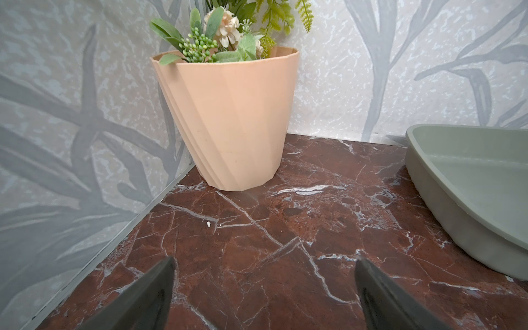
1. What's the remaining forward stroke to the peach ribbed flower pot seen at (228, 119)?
15 centimetres
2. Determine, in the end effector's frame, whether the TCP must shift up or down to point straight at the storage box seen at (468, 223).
down
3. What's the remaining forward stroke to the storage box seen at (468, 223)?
8 centimetres
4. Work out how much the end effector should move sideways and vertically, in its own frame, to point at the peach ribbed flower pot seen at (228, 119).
left by 4 centimetres, up by 3 centimetres
